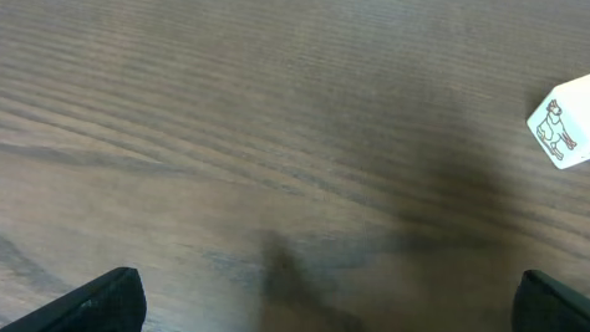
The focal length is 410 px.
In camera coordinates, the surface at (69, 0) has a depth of 10.2 in.
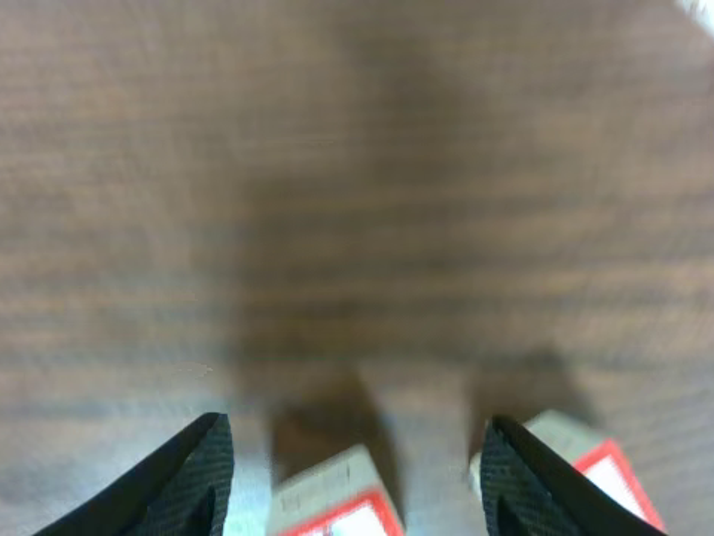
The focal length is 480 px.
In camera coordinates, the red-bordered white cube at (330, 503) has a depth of 4.4 in.
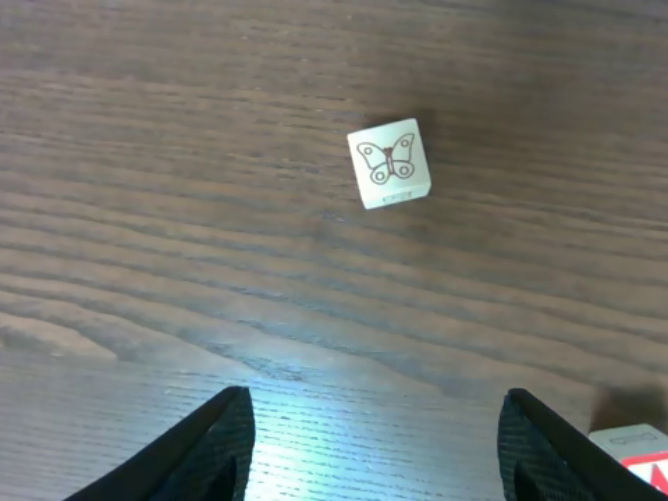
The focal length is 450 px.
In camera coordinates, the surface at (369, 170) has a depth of 7.5 in.
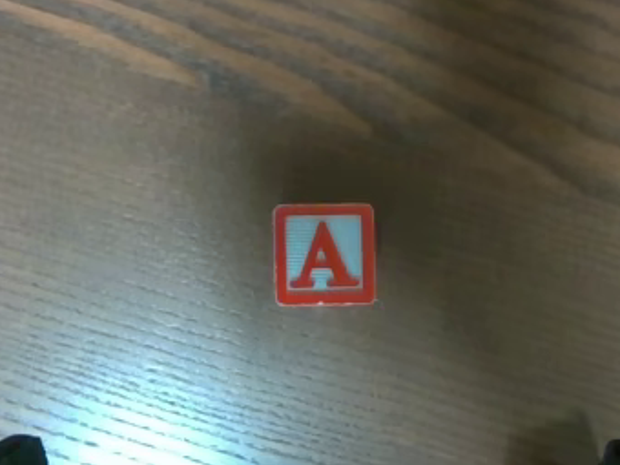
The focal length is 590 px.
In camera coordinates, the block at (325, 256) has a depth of 6.9 in.
